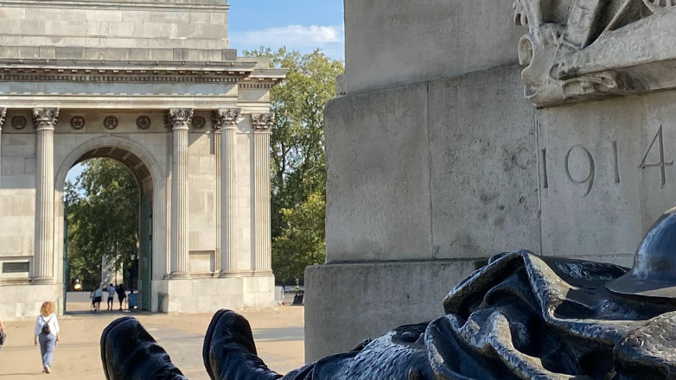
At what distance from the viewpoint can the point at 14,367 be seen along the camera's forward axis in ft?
61.6

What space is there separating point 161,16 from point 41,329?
85.2 feet

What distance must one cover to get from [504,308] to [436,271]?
7.51 feet

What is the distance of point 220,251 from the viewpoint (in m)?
41.5

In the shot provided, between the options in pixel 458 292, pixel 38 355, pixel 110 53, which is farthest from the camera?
pixel 110 53

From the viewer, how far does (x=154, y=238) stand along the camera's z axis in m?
41.4

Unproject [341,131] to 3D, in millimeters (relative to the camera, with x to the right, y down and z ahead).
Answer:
(18, -322, 5585)

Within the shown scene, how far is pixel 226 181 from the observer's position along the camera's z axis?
42.0 metres

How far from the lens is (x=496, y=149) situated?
4.77 m

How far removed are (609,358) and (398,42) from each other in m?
3.43

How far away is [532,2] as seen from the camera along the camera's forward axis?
4428mm

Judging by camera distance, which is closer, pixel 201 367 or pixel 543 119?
pixel 543 119

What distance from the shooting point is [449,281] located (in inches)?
188

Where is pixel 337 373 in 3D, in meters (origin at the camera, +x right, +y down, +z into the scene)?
(0.00, 0.51, 2.80)

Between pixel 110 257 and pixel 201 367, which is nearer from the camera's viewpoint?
pixel 201 367

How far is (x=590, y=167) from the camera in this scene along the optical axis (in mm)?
4304

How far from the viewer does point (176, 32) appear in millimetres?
41495

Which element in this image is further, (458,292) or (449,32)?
(449,32)

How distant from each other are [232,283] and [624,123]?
37.4 m

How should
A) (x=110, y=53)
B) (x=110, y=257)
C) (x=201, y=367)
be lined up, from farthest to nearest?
(x=110, y=257)
(x=110, y=53)
(x=201, y=367)

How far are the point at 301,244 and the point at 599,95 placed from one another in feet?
160

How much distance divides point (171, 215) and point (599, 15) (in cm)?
3797

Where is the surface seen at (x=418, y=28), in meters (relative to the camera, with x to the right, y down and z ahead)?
(0.43, -0.85, 5.33)
